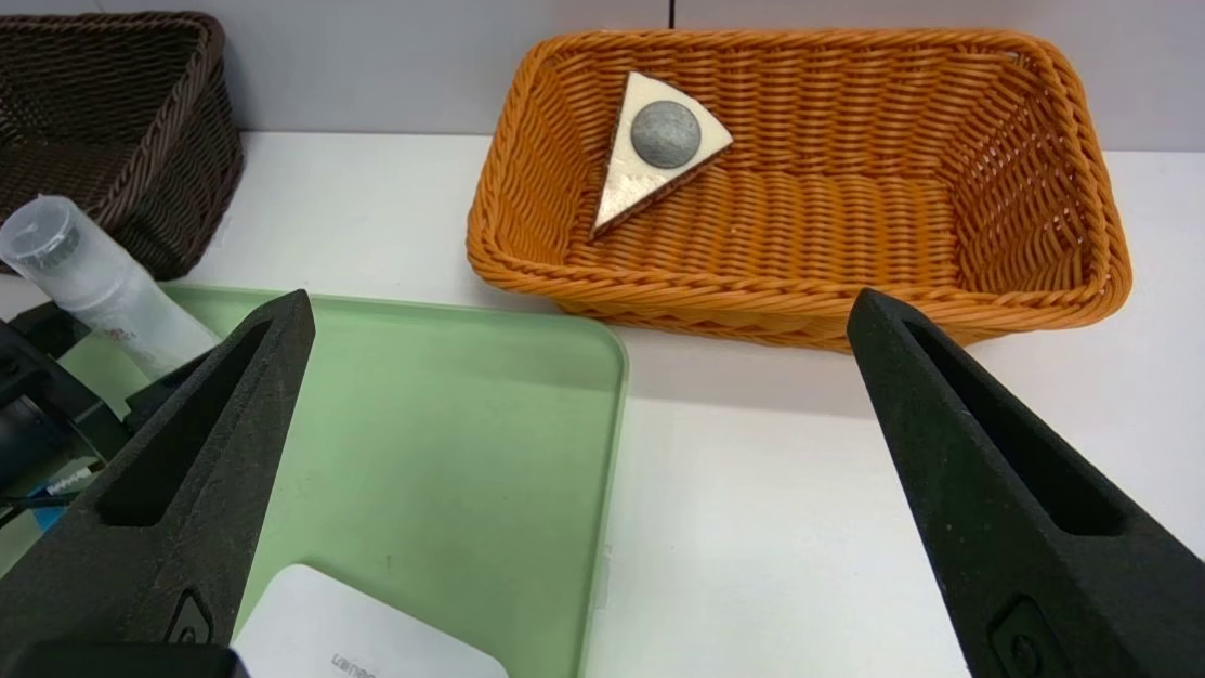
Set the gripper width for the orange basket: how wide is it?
~182 mm

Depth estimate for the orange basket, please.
~432 mm

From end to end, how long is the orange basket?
~296 mm

